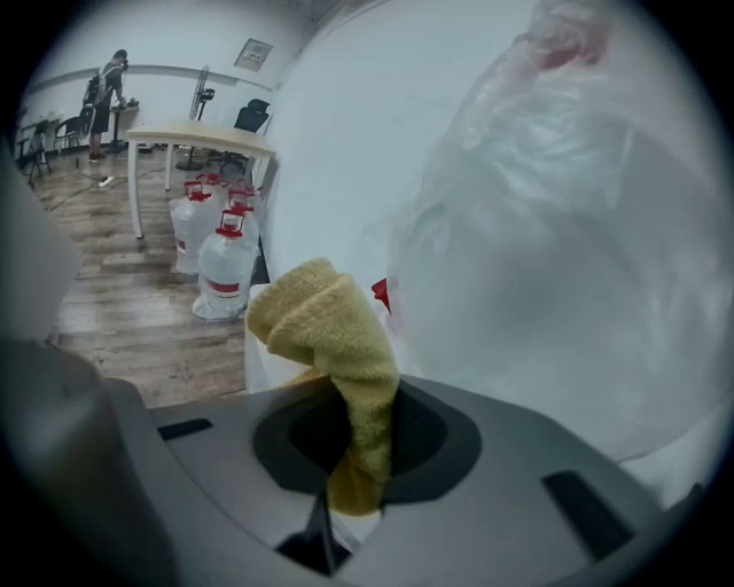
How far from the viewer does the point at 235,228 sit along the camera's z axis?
0.61 m

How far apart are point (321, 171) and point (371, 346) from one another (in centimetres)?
74.3

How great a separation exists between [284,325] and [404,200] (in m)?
0.36

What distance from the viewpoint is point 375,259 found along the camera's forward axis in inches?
15.94

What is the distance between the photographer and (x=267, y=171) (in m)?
1.04

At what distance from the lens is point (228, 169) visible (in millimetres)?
1953

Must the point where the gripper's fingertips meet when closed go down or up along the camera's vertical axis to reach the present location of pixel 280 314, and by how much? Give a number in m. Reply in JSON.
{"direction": "up", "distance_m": 0.041}

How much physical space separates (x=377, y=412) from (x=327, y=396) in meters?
0.03

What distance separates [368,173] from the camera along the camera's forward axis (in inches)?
16.56

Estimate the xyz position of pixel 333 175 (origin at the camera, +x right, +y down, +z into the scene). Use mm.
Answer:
(-126, -400, 542)

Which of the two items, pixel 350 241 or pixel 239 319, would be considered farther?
pixel 239 319

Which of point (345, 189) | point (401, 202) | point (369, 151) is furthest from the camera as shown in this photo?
point (345, 189)

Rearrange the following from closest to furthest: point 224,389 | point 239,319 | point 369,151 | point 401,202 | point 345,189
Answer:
point 401,202 → point 369,151 → point 345,189 → point 224,389 → point 239,319

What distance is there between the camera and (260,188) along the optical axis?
0.94 meters

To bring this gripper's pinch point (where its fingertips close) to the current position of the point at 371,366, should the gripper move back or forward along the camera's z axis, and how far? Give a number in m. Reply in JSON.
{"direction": "back", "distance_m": 0.028}

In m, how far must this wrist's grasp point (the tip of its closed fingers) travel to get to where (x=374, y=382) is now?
0.03

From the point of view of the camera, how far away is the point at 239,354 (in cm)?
72.6

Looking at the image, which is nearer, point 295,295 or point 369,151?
point 295,295

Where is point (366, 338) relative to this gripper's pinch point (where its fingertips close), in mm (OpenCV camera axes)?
(6, -30, -28)

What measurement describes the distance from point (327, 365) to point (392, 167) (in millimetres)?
440

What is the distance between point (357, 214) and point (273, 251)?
78.6 centimetres

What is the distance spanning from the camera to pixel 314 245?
2.037 feet

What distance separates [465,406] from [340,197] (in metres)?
0.58

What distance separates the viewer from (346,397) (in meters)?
0.08

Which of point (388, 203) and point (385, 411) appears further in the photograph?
point (388, 203)

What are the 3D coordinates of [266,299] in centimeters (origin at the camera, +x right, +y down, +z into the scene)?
(-4.9, 0.5, 7.7)

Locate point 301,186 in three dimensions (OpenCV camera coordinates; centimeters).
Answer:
(-32.4, -49.4, 72.9)
